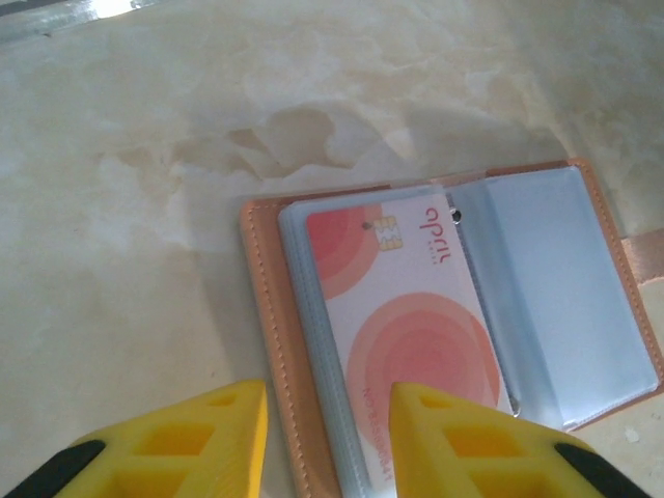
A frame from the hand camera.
Along the viewing direction, how far away is pixel (356, 353), in cm? Answer: 12.6 centimeters
Pixel (469, 220) — depth, in cm? Answer: 15.5 centimeters
Let me know whether the card holder @ (287, 311) is farther from the camera than 5 centimeters. Answer: yes
For this image, determine the depth of the red credit card @ (410, 311). Answer in cm. Answer: 13.4 centimeters
Which lies at a shorter distance from the camera: pixel (56, 166) or pixel (559, 450)? Answer: pixel (559, 450)
